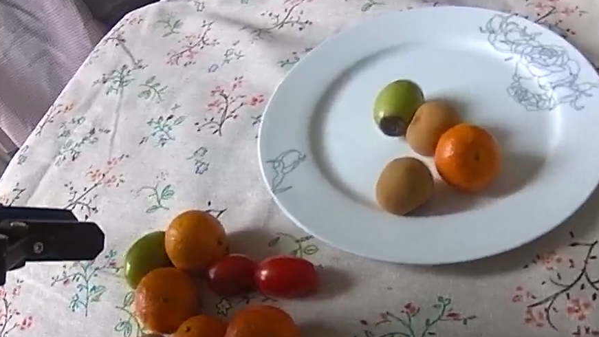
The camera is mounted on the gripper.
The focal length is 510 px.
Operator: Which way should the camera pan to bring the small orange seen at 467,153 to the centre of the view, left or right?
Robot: Right.
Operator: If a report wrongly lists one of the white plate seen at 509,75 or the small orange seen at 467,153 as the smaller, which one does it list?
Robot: The white plate.
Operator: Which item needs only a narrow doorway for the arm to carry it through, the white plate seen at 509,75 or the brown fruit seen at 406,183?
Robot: The brown fruit.
